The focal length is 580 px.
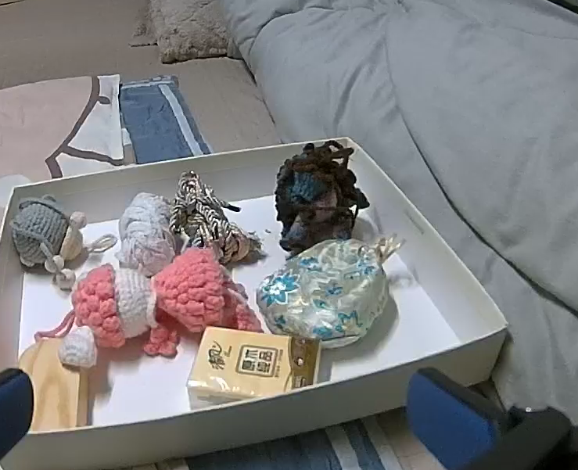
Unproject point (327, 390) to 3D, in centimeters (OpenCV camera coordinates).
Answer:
(2.2, 8.5, 31.1)

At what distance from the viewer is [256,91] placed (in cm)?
80.4

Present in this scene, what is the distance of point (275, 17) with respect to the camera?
0.737 m

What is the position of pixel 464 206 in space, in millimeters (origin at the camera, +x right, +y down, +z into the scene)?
(132, -21, 425)

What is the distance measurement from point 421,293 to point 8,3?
1.137 metres

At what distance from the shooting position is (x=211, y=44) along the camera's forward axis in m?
0.903

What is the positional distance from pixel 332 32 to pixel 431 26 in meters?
0.144

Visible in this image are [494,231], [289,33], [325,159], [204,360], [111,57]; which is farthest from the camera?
[111,57]

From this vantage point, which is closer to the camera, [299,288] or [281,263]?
[299,288]

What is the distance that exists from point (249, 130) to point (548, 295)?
0.449 meters

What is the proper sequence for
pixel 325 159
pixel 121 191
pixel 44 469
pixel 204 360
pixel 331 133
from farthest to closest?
pixel 331 133
pixel 121 191
pixel 325 159
pixel 204 360
pixel 44 469

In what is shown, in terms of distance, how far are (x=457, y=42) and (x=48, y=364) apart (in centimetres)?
45.1

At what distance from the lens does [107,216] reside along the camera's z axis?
0.504 m

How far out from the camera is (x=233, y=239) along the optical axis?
44.9 centimetres

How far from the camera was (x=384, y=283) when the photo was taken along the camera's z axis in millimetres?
397

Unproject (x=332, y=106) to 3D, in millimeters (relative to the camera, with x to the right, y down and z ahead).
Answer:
(46, -131, 589)

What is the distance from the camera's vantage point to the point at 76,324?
0.369 meters

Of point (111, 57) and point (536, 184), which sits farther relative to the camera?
point (111, 57)

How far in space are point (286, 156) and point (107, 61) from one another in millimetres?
506

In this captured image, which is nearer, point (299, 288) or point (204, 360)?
point (204, 360)

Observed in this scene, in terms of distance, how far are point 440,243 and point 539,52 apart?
223 mm

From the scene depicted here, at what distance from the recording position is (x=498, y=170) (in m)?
0.403

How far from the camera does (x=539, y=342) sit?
33.1 centimetres
